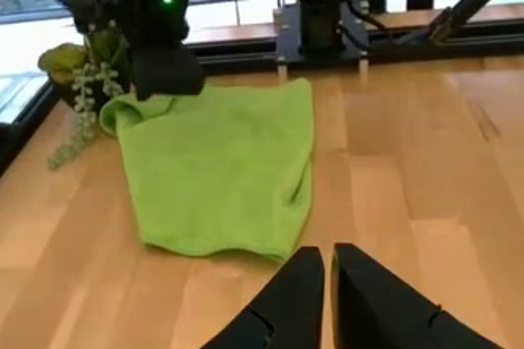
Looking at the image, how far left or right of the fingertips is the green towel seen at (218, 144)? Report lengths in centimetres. 7.7 centimetres to the left
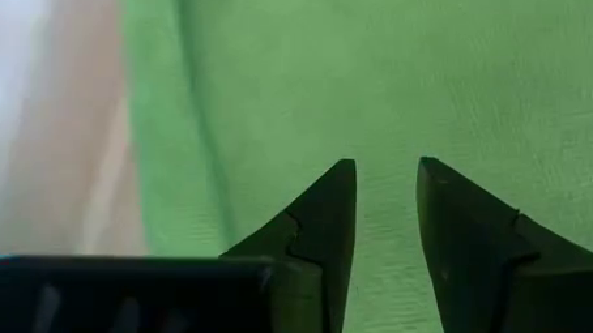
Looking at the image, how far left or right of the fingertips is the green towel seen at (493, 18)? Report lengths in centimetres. 3.2 centimetres to the right
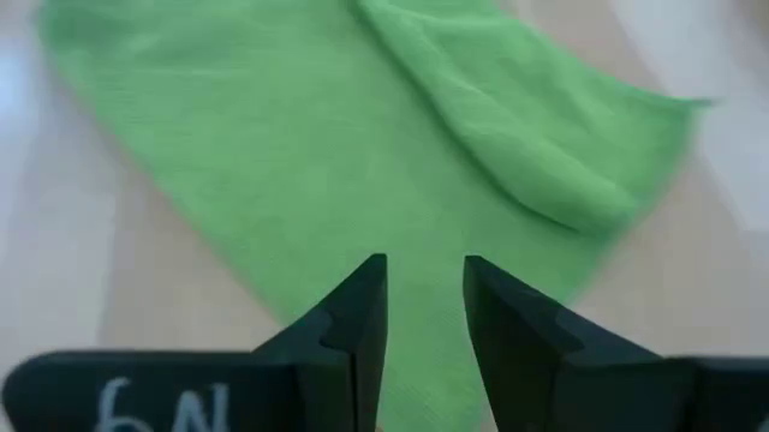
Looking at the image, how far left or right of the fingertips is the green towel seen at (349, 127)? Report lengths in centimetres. 2.9 centimetres to the left
